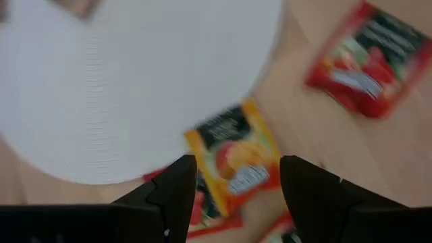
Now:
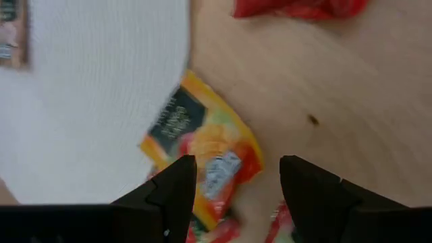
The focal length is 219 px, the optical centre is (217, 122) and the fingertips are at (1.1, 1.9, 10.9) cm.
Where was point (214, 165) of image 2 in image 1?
[246, 171]
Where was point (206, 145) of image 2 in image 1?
[244, 154]
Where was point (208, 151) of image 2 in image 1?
[244, 159]
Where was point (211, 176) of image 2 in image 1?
[240, 177]
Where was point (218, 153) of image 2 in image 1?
[252, 163]
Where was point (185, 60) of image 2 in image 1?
[251, 90]
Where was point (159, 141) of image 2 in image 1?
[204, 137]
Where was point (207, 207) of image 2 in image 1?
[227, 198]
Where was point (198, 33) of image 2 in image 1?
[269, 76]
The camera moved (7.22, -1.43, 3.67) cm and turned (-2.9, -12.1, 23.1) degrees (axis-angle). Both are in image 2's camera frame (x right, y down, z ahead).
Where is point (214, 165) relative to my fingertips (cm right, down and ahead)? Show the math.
In image 1: (246, 171)
Lens distortion: small
Without the rotation = (246, 171) rotated by (2.9, 12.1, -23.1) degrees = (309, 137)
Disparity in x = 309 - 214 = 95 px
Pixels from centre = 309 - 217 = 92 px
Depth = (focal length * move right - pixels from centre * move ahead) / disparity = (219 * 7.22 - 92 * 3.67) / 95 = (1581.18 - 337.64) / 95 = 1243.54 / 95 = 13.1 cm
Right of the camera = (x - centre x) * depth / focal length = (214 - 217) * 13.1 / 219 = -0.2 cm
Down from the camera = (y - centre y) * depth / focal length = (165 - 122) * 13.1 / 219 = 2.6 cm
Offset = (right, down, depth) - fingertips = (-0.2, 2.6, 13.1) - (1.1, 1.9, 10.9) = (-1.3, 0.7, 2.2) cm
Between the fingers? no
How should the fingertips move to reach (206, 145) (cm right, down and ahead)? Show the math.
In image 1: (244, 154)
Lens distortion: small
Without the rotation = (244, 154) rotated by (2.9, 12.1, -23.1) degrees = (300, 121)
Disparity in x = 300 - 206 = 94 px
Pixels from centre = 300 - 217 = 83 px
Depth = (focal length * move right - pixels from centre * move ahead) / disparity = (219 * 7.22 - 83 * 3.67) / 94 = (1581.18 - 304.61) / 94 = 1276.57 / 94 = 13.6 cm
Right of the camera = (x - centre x) * depth / focal length = (206 - 217) * 13.6 / 219 = -0.7 cm
Down from the camera = (y - centre y) * depth / focal length = (145 - 122) * 13.6 / 219 = 1.4 cm
Offset = (right, down, depth) - fingertips = (-0.7, 1.4, 13.6) - (1.1, 1.9, 10.9) = (-1.8, -0.5, 2.7) cm
Between the fingers? no
